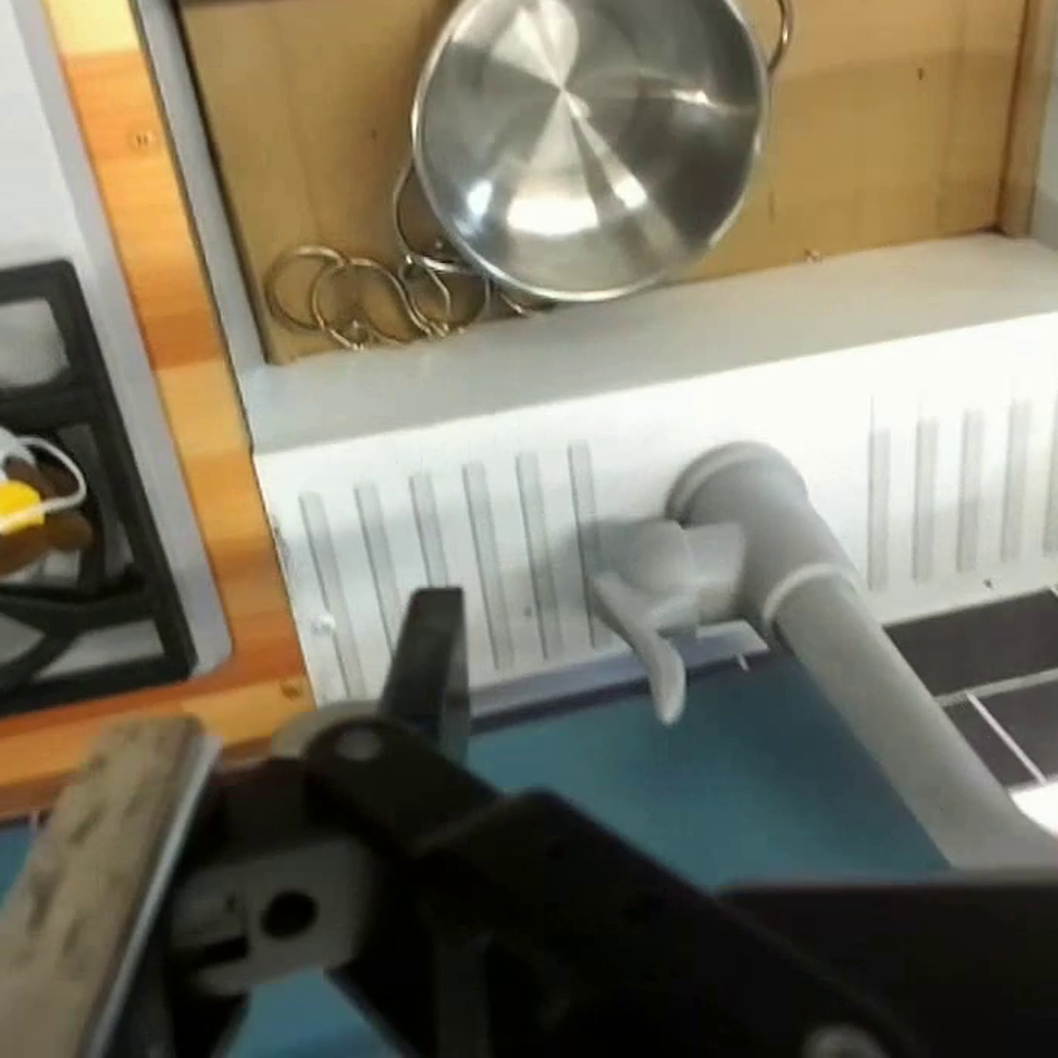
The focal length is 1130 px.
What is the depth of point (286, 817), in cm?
10.4
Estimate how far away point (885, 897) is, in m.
0.09
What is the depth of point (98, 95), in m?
0.30
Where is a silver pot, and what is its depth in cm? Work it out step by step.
Pixel: (597, 78)
Endpoints: (424, 70), (757, 160)
Apparent size = sqrt((757 - 424)**2 + (160 - 70)**2) = 345 px
Physical size ~ 11.8 cm
Depth = focal length * physical size / apparent size = 1130 * 11.8 / 345 = 38.6 cm
